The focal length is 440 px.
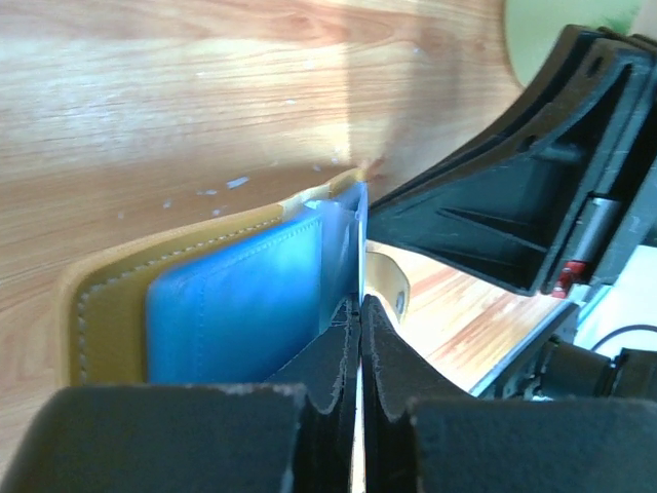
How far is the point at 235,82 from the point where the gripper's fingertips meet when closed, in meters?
0.09

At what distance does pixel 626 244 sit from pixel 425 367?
119mm

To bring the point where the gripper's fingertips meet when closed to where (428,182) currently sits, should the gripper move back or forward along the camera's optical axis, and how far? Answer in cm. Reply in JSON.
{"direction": "forward", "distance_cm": 4.0}

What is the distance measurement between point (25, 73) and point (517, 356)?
0.43 m

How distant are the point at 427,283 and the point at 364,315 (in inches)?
6.37

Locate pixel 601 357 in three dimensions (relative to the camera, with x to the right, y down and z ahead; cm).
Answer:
(26.9, 11.0, 41.4)

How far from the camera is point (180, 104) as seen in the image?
14.4 centimetres

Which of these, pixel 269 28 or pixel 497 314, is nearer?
pixel 269 28

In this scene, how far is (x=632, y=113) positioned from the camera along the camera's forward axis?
0.14m

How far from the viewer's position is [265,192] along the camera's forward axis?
17.4cm

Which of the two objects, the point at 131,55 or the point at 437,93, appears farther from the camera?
the point at 437,93

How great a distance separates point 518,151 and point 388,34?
83 mm

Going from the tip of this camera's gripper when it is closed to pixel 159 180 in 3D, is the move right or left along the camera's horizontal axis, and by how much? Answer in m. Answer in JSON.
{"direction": "left", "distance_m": 0.064}

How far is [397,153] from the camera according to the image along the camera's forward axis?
0.22 m

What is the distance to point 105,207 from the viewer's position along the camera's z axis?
13.6 cm

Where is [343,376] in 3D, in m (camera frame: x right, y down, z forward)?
(0.003, 0.024, 0.081)

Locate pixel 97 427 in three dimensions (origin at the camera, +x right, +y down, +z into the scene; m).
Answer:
(-0.016, 0.013, 0.032)

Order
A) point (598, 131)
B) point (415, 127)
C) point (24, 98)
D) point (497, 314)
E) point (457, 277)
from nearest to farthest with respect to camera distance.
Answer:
point (24, 98)
point (598, 131)
point (415, 127)
point (457, 277)
point (497, 314)

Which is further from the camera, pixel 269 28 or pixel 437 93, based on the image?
pixel 437 93

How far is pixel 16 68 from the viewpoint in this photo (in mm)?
115

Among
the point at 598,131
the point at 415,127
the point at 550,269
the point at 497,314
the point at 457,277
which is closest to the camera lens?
the point at 598,131

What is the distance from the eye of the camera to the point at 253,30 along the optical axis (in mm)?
155

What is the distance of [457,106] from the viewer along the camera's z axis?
250 mm

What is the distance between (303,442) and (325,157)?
0.538ft

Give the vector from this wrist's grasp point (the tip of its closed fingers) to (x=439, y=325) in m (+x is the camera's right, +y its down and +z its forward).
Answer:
(0.066, 0.035, 0.150)

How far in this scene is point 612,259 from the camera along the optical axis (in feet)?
0.53

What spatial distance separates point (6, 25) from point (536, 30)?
0.25 meters
